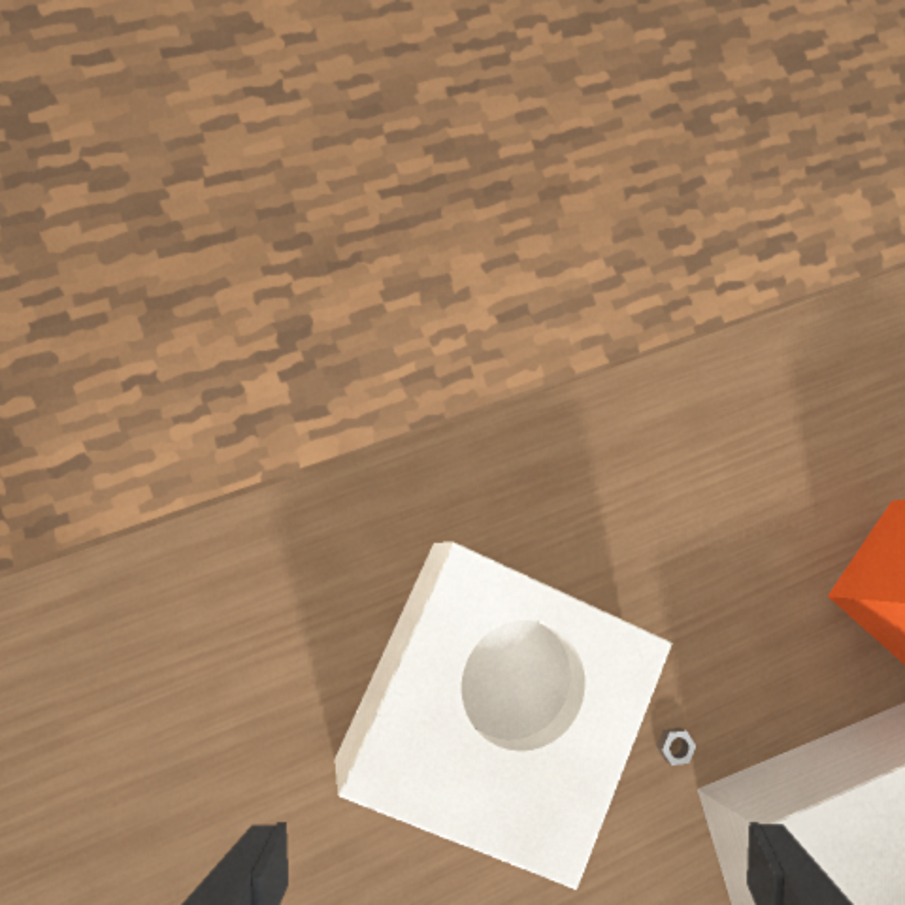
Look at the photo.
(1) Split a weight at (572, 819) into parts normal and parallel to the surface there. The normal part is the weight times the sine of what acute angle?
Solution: Approximately 90 degrees.
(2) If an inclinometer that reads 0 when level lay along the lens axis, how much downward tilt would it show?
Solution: Approximately 79 degrees.
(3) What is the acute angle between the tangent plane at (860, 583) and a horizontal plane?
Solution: Approximately 90 degrees.
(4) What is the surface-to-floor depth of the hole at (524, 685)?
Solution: Approximately 0.5 inches.
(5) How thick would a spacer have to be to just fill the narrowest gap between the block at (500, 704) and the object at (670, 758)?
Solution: Approximately 0.9 inches.
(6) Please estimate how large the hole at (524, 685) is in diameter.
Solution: Approximately 1.3 inches.
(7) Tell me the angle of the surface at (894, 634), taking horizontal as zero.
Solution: Approximately 90 degrees.
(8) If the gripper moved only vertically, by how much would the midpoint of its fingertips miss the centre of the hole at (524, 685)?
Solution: Approximately 1.0 inches.
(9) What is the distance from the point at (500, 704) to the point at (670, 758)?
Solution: Approximately 2.5 inches.
